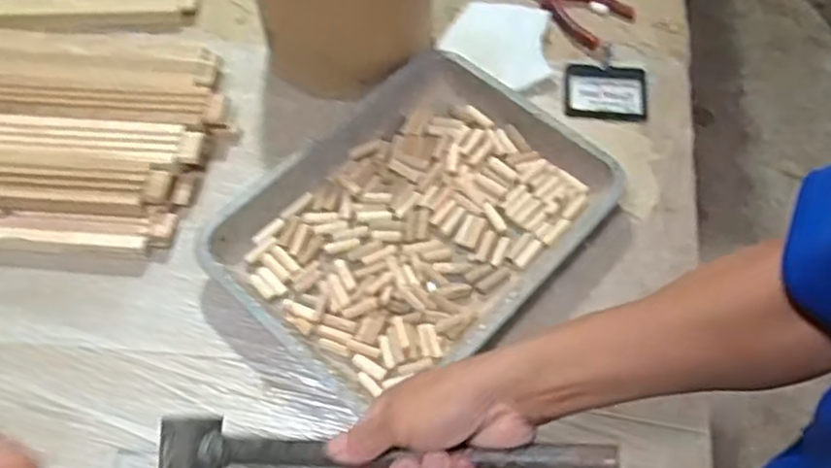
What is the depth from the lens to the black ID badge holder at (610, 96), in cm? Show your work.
Edge pixels: (564, 90), (646, 96)
Actual size parallel to the image plane ~ 10.3 cm
Size in the image = sqrt((646 - 564)**2 + (96 - 90)**2) = 82 px
Focal length ~ 720 px
Distance = focal length * actual size / size in the image = 720 * 10.3 / 82 = 90.4 cm
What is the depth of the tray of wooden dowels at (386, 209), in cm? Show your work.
Edge pixels: (528, 100), (285, 348)
Actual size parallel to the image plane ~ 37.3 cm
Size in the image = sqrt((528 - 285)**2 + (348 - 100)**2) = 347 px
Distance = focal length * actual size / size in the image = 720 * 37.3 / 347 = 77.4 cm
